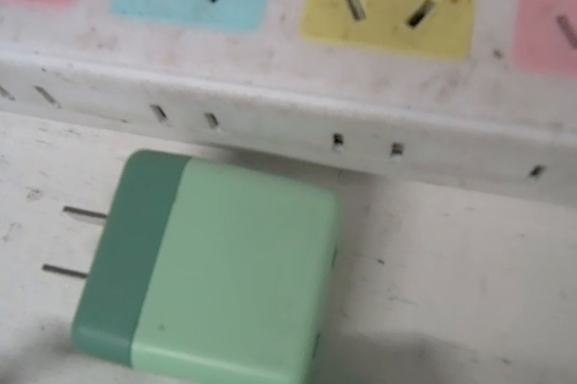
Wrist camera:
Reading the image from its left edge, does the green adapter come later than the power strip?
no

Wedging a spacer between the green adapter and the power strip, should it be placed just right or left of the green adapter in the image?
right

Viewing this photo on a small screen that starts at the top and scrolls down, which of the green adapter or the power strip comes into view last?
the green adapter

